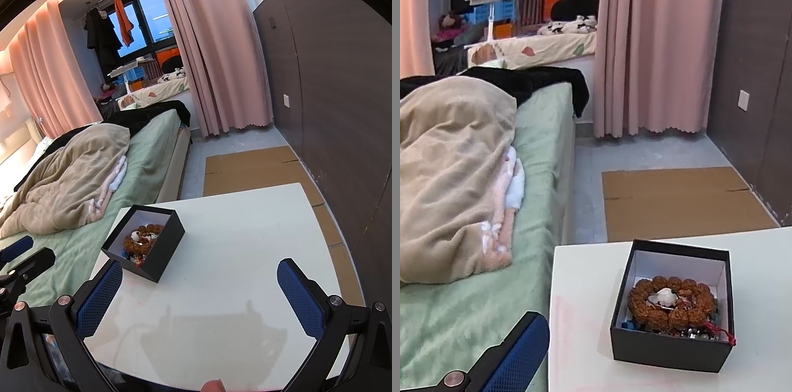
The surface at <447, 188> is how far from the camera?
45.1cm
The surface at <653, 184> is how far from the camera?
136.3cm
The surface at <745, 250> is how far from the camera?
36.5cm
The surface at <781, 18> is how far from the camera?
89.2cm
